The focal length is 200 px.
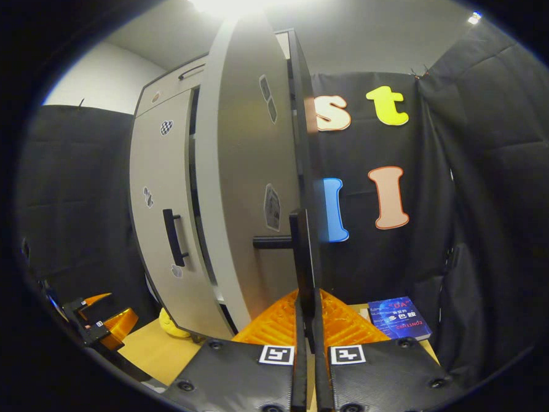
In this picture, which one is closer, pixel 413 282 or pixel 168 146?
pixel 168 146

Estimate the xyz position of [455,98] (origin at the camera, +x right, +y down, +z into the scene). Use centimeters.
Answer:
(66.0, -48.7, 39.5)

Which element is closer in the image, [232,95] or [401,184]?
[232,95]

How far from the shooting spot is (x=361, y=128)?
0.79 meters

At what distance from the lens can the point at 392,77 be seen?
2.290ft

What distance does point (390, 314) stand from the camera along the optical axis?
1.591 feet

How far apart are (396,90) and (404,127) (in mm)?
261

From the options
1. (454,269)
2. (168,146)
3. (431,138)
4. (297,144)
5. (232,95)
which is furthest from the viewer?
(431,138)

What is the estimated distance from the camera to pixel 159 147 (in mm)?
424

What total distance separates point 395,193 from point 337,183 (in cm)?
28.1

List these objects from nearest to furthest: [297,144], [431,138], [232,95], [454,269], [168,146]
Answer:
[232,95] → [297,144] → [168,146] → [454,269] → [431,138]

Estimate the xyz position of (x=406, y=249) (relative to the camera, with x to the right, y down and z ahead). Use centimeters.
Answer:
(60.5, 23.4, 75.4)

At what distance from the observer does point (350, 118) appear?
2.634 ft

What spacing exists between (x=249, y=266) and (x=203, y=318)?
0.51 m

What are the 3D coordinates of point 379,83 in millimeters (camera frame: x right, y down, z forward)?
(505, -739, 733)

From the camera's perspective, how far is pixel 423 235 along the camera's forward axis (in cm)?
71.6

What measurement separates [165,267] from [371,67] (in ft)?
4.51

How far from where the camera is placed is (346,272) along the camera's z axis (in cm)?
84.3

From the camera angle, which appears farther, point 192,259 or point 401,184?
point 401,184

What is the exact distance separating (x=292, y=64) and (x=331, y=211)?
2.100 feet

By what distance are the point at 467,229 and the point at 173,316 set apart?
3.841 feet

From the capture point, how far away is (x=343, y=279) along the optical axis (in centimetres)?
84.8

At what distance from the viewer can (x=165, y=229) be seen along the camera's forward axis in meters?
0.44
